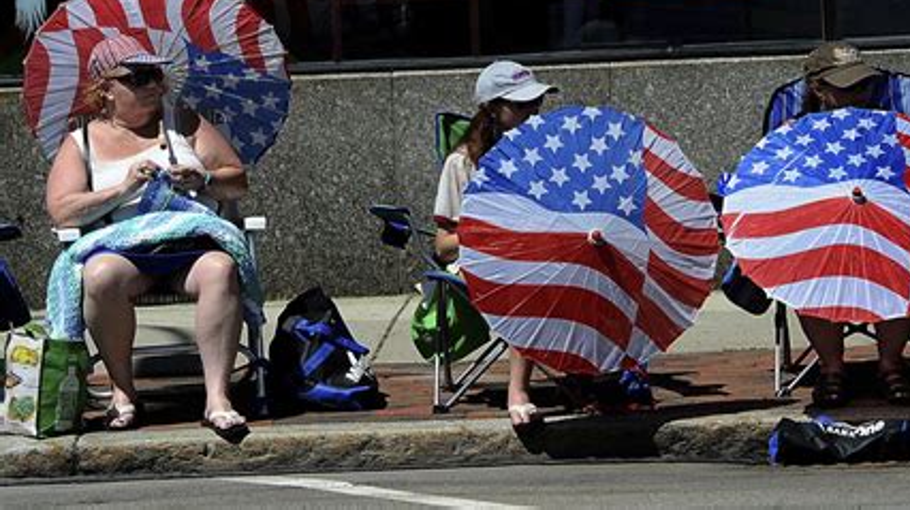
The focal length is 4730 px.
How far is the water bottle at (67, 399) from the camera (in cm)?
1585.9
